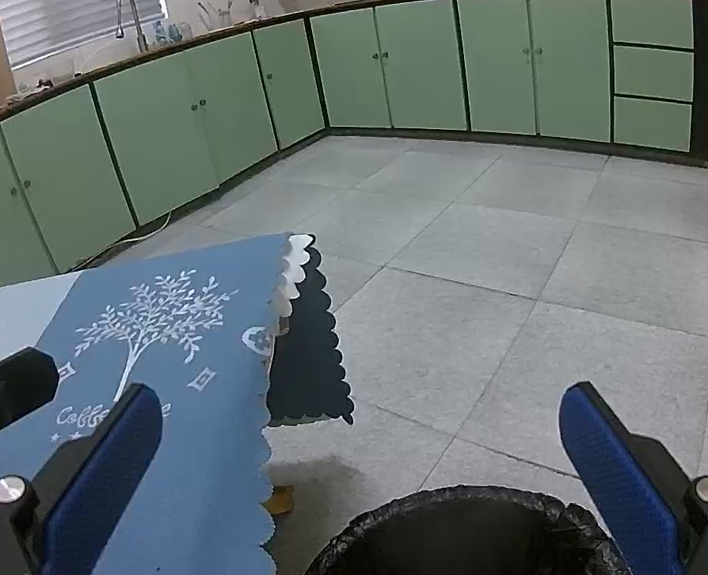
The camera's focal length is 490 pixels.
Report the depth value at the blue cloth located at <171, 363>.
It's 44.3 cm away.
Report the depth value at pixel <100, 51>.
It's 176.7 cm away.
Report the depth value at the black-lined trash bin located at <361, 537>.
It's 47.4 cm away.
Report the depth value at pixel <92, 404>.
It's 40.7 cm away.
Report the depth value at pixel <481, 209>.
It's 167.6 cm away.
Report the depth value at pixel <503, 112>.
It's 209.4 cm away.
